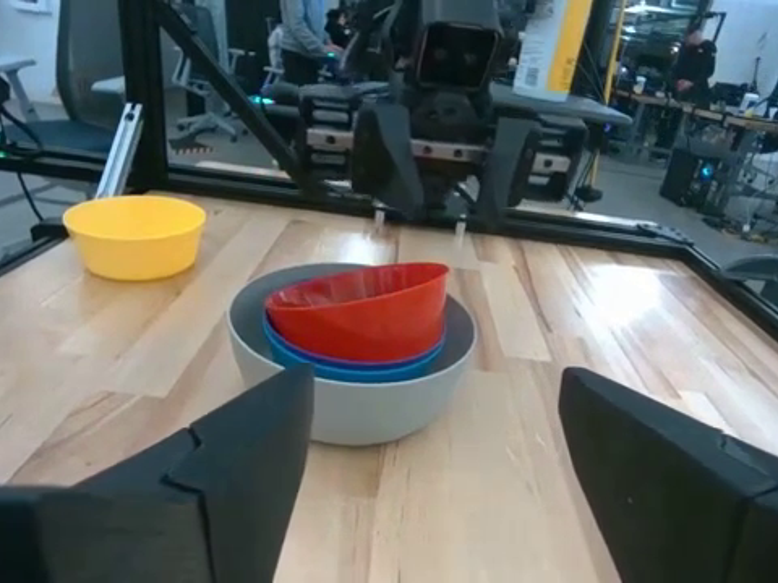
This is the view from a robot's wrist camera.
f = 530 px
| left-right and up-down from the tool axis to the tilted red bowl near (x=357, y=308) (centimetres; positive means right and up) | -3.2, -4.9 |
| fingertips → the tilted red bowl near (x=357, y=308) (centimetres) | 17.5 |
